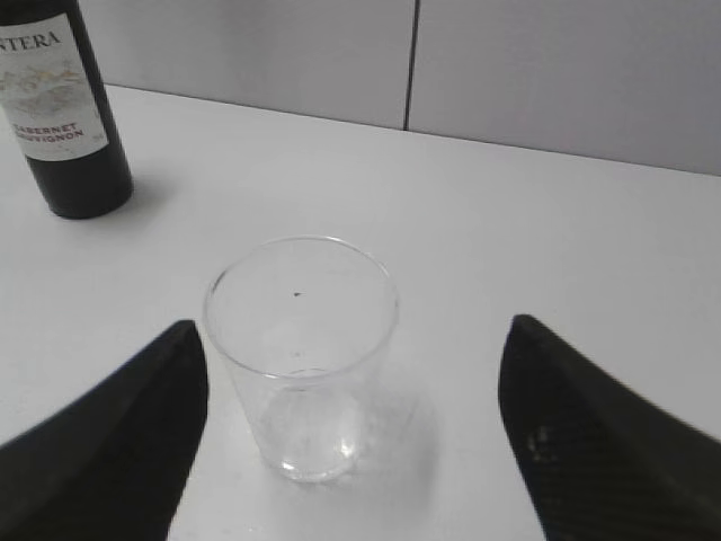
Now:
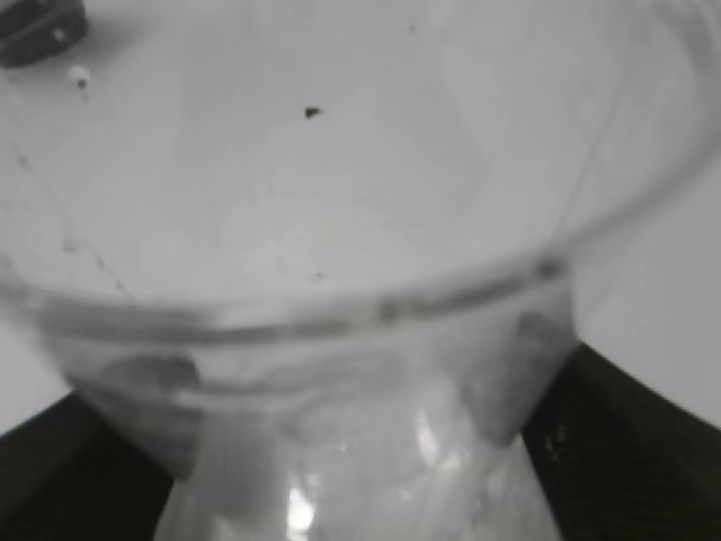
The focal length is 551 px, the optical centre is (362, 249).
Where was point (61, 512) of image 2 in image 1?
on the gripper
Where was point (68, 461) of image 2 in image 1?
on the gripper
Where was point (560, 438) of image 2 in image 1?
on the gripper
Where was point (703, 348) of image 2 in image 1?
[463, 380]
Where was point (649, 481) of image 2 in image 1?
on the gripper
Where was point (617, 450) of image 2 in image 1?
on the gripper
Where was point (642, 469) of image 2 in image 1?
on the gripper
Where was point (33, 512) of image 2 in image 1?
on the gripper
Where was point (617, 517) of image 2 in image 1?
on the gripper
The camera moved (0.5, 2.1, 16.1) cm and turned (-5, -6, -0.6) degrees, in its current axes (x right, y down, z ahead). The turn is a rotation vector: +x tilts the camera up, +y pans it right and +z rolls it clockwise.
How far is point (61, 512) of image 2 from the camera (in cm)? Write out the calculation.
In image 1: it moves with the camera, so can't triangulate
Depth: about 6.9 cm
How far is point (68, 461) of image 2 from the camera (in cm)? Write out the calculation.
In image 1: it moves with the camera, so can't triangulate
Depth: about 7.2 cm
